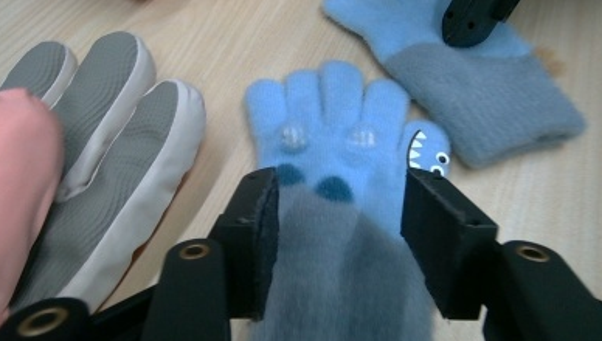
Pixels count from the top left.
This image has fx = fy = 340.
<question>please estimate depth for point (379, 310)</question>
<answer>3.8 inches</answer>
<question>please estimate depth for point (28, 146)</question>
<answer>3.8 inches</answer>
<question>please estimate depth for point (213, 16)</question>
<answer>7.4 inches</answer>
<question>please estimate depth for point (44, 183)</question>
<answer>3.8 inches</answer>
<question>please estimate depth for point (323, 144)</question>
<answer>5.3 inches</answer>
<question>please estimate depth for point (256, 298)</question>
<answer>2.8 inches</answer>
